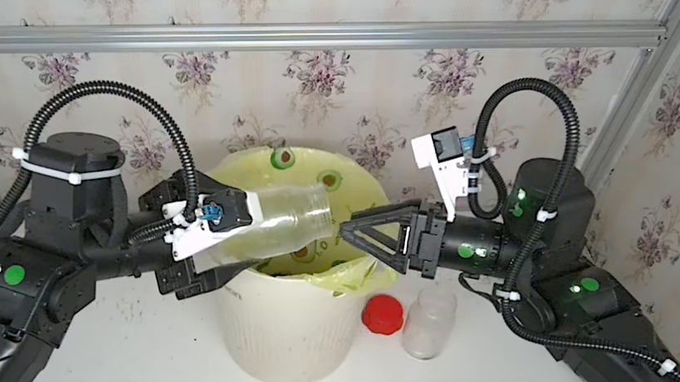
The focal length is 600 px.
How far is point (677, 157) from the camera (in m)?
0.993
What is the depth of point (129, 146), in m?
1.159
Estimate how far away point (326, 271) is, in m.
0.749
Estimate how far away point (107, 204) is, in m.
0.490
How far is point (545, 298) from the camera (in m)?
0.544
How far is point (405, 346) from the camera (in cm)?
103.0
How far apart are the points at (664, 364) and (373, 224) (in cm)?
27.4
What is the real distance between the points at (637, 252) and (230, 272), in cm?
87.4
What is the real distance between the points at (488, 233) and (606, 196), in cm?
75.9
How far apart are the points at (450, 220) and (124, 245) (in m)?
0.318
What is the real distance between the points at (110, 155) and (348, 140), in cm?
75.5
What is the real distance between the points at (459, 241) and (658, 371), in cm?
20.3
